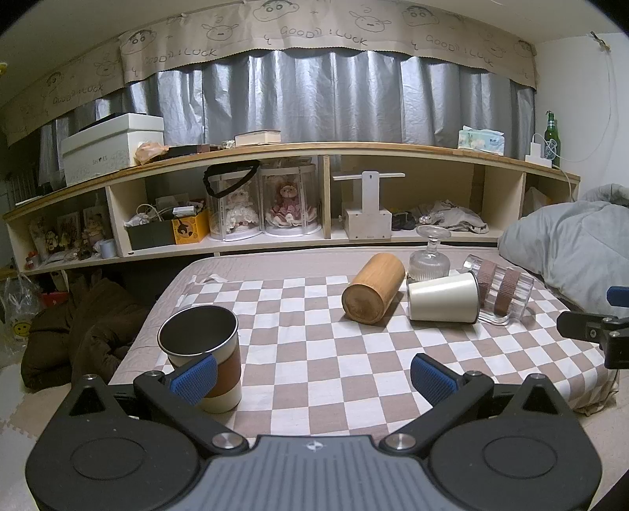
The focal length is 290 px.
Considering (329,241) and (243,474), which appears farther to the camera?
(329,241)

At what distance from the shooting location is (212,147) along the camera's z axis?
0.772 metres

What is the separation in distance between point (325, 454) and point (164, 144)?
1.200 meters

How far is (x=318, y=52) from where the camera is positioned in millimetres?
849

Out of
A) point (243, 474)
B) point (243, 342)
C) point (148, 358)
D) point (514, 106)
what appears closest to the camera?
point (243, 474)

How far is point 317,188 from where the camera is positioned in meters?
0.879

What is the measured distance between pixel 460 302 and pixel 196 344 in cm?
35.9

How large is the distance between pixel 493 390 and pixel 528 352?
0.377 m

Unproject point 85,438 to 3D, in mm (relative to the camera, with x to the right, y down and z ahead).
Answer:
(-56, 37, 48)

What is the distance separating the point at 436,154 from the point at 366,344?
0.654 m

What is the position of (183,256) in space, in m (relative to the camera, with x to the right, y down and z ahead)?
(-0.435, -0.103, 0.908)

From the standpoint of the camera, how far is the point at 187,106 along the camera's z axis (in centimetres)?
92.3

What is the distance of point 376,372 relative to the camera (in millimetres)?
353

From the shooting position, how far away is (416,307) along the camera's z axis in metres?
0.418

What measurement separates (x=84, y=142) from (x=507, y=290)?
118.0 cm

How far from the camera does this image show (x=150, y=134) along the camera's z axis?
0.793 meters

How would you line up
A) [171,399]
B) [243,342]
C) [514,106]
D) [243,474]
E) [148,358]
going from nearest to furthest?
[243,474] → [171,399] → [243,342] → [148,358] → [514,106]

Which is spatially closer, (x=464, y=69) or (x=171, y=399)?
(x=171, y=399)

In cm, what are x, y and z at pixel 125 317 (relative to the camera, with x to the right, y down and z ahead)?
(-45.5, 7.4, 60.1)

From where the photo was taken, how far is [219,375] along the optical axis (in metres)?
0.268

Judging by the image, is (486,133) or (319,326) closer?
(319,326)

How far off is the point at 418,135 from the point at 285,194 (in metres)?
0.603

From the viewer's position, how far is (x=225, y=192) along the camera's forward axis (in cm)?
83.3
